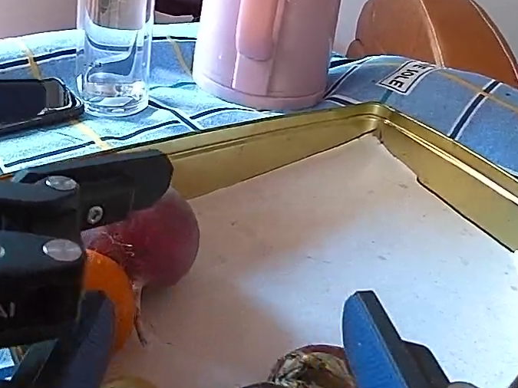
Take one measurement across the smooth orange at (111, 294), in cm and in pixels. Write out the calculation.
Physical span ≈ 3.4 cm
Endpoints: (92, 250), (129, 335)
Span in pixels = sqrt((129 - 92)^2 + (335 - 250)^2) = 93 px
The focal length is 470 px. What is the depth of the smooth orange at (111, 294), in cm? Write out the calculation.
Depth = focal length * physical span / span in pixels = 470 * 3.4 / 93 = 17.2 cm
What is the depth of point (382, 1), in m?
1.65
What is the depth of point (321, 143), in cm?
32.5
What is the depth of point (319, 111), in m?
0.31
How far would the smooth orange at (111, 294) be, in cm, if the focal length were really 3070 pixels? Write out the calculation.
Depth = focal length * physical span / span in pixels = 3070 * 3.4 / 93 = 112.2 cm
